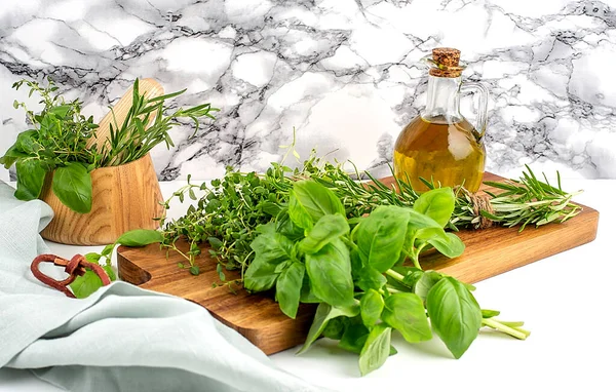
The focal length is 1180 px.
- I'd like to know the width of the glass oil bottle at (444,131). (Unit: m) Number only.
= 0.076
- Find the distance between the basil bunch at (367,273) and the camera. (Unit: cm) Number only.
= 90.3
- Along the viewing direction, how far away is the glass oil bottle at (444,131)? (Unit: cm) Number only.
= 113.2
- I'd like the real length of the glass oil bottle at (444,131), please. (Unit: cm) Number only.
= 13.2
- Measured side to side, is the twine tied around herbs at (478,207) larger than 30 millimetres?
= no
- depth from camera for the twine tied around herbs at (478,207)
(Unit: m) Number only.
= 1.096
